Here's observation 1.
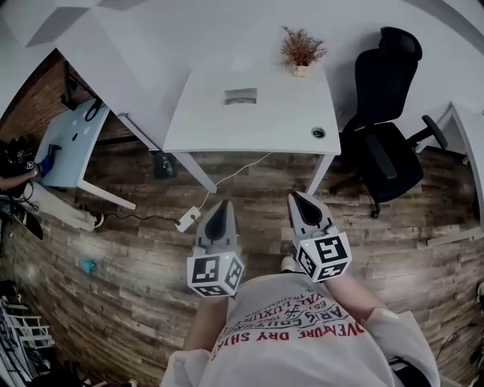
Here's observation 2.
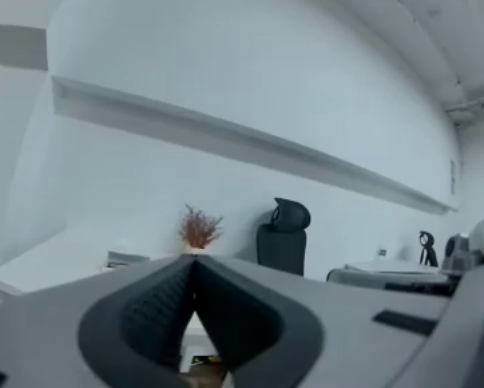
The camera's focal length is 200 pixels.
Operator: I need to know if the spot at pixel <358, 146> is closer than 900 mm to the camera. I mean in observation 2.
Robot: no
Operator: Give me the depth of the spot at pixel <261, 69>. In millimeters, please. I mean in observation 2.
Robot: Roughly 1022 mm from the viewpoint.
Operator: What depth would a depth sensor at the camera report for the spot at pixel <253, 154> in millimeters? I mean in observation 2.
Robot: The depth is 1192 mm.
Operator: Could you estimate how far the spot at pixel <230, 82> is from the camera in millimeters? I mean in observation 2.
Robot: Depth: 944 mm.
